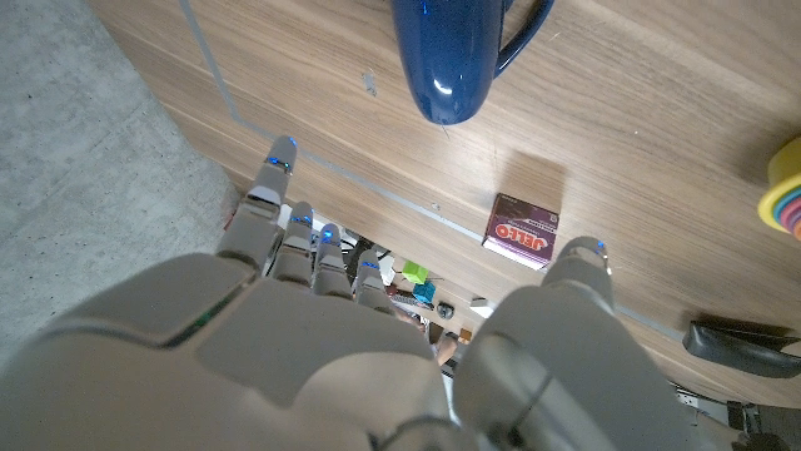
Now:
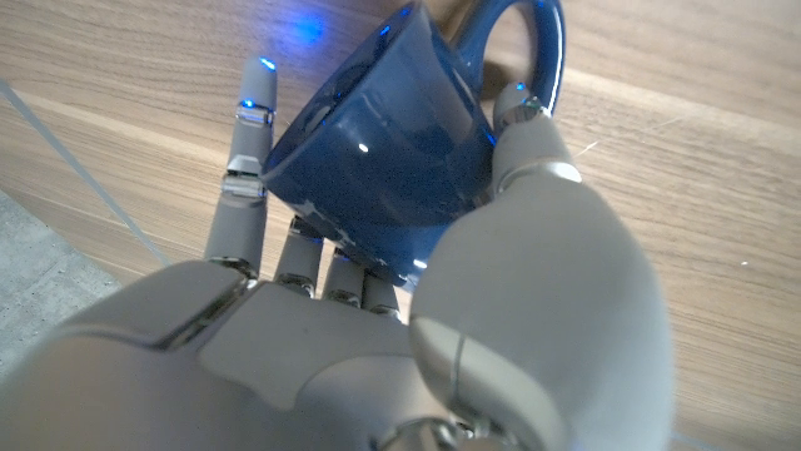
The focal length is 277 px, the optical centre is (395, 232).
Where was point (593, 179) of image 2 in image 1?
[556, 60]
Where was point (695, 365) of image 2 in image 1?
[607, 221]
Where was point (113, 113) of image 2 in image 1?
out of view
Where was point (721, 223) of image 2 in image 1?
[625, 101]
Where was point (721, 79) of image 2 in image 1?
out of view
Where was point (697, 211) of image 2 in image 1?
[612, 90]
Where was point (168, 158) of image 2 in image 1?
[267, 13]
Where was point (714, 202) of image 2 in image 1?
[621, 84]
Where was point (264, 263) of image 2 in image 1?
[320, 117]
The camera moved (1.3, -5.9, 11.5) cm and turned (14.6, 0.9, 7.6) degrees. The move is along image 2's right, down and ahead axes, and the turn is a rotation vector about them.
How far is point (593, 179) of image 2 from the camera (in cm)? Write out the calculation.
Match in image 1: (556, 60)
Lens distortion: small, but non-square pixels can throw off triangulation
Depth by eye ≈ 13.9 cm
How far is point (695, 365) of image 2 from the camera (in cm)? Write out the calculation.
Match in image 1: (607, 221)
Lens distortion: small, but non-square pixels can throw off triangulation
Depth by eye ≈ 22.6 cm
